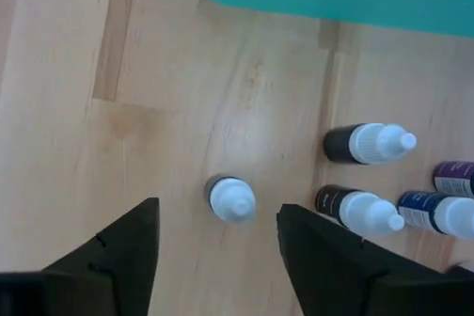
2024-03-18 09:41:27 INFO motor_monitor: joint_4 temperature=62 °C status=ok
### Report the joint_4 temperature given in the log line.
62 °C

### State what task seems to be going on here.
The gripper seems to be lining up to pick up a small bottle.

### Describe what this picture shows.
A gripper's two black fingers are over a wooden surface with several small dropper-style bottles on it, and something teal lies along the top edge.

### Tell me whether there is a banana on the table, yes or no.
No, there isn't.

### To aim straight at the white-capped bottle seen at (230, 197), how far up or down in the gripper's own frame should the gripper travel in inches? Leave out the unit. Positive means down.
-0.1

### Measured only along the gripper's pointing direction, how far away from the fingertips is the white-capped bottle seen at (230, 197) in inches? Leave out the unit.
0.3

